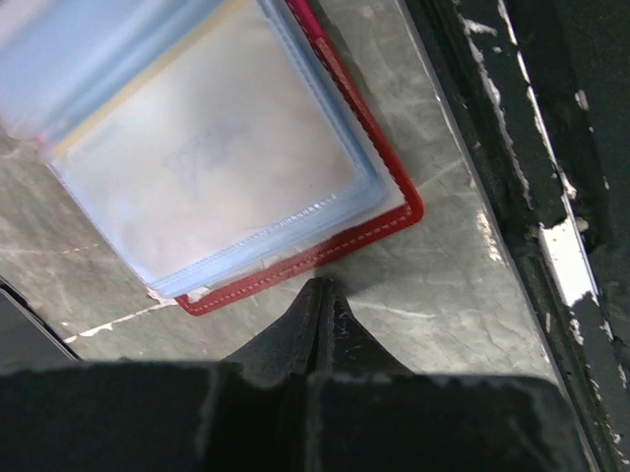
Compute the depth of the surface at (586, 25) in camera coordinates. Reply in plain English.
The camera sees the surface at (586, 25) at a depth of 0.092 m.
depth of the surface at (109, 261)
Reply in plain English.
In this image, the depth of the surface at (109, 261) is roughly 0.176 m.
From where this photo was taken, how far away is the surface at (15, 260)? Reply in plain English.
Along the camera's viewing axis, the surface at (15, 260) is 0.192 m out.
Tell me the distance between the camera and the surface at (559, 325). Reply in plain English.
Looking through the camera, the surface at (559, 325) is about 0.134 m away.
